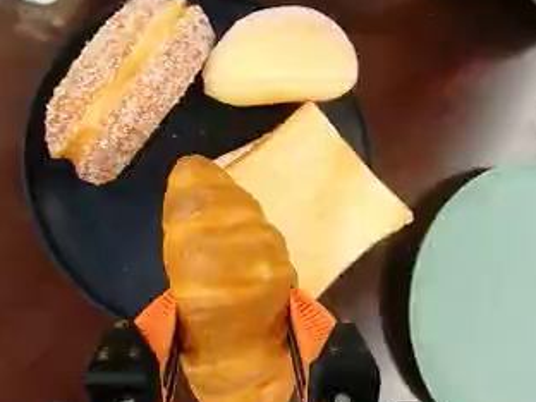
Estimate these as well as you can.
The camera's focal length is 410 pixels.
the pale bun span - 10.3 centimetres.
the croissant ↔ the round green plate at pixel (524, 306) distance - 33.5 centimetres.
depth at the black plate at pixel (76, 229) - 28.0 centimetres.
the black plate at pixel (76, 229) → the sugared roll length - 10.4 centimetres.
range to the round green plate at pixel (524, 306) - 36.6 centimetres.
